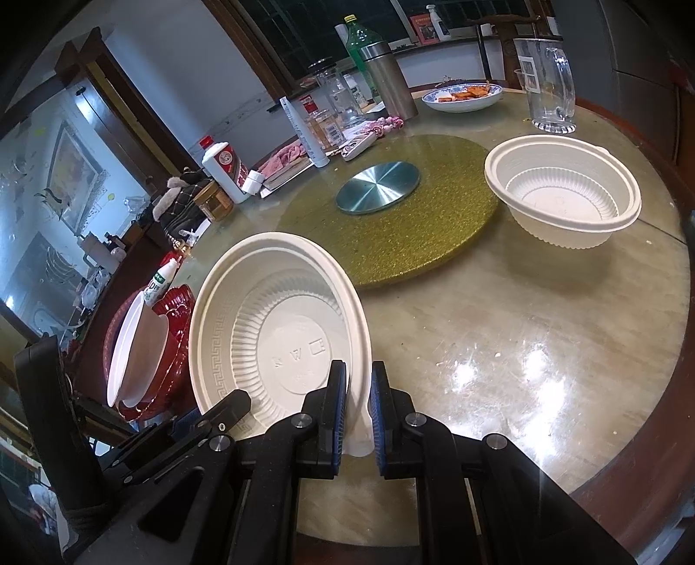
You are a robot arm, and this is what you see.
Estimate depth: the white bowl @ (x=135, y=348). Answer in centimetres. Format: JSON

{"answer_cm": 20.0}

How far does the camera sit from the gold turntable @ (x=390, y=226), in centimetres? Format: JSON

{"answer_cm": 28.7}

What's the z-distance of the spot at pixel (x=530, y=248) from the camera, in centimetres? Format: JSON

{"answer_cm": 22.0}

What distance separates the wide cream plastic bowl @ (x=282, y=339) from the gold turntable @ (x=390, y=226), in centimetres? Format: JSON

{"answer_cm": 17.3}

